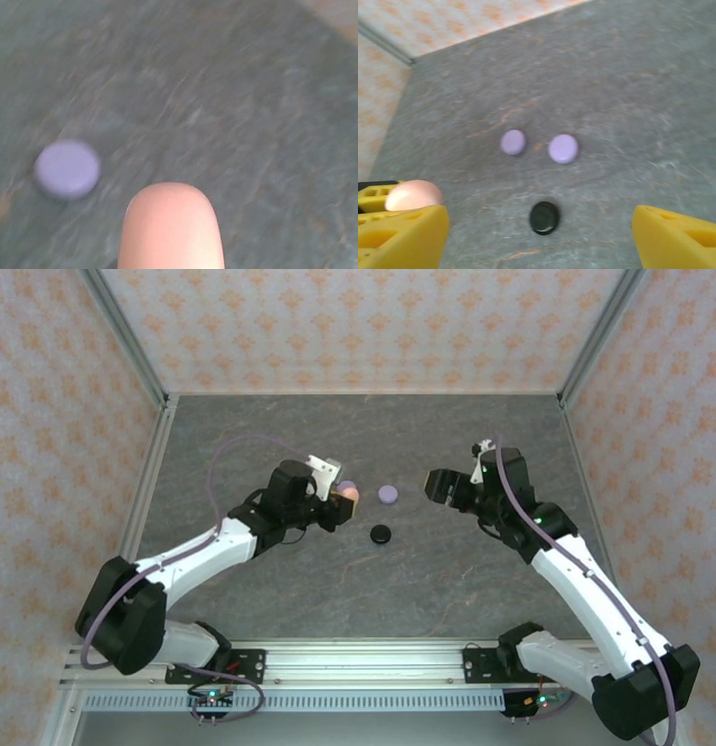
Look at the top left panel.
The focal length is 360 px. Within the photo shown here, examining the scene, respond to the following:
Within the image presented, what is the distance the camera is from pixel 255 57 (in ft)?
1.576

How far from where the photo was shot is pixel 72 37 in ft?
1.289

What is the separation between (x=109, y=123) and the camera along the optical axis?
0.340 m

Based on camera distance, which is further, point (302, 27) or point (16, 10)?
point (302, 27)

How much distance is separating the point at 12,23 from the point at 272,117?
0.979 feet

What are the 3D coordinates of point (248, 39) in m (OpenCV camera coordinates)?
(0.094, -0.127, 0.501)

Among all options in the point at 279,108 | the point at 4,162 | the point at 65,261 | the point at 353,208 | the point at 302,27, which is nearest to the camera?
the point at 65,261

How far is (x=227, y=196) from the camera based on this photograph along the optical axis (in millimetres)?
335

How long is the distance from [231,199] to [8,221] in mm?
189

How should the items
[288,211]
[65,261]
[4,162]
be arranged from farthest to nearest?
[288,211] → [4,162] → [65,261]

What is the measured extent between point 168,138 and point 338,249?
0.633 ft

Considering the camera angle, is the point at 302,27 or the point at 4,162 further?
the point at 302,27

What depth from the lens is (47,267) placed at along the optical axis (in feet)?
0.811

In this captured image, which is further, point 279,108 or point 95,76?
point 279,108

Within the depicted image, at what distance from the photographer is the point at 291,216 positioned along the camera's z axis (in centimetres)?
34.6

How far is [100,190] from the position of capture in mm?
297

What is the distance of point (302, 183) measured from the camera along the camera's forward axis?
377 millimetres

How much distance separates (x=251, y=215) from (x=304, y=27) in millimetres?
360

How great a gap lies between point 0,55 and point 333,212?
362 millimetres

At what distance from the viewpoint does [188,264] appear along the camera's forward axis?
0.210 feet

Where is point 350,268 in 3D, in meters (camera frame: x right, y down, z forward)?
(0.159, 0.124, 0.332)

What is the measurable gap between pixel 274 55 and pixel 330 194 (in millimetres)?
207

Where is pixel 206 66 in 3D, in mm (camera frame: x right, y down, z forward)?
(33, -79, 437)
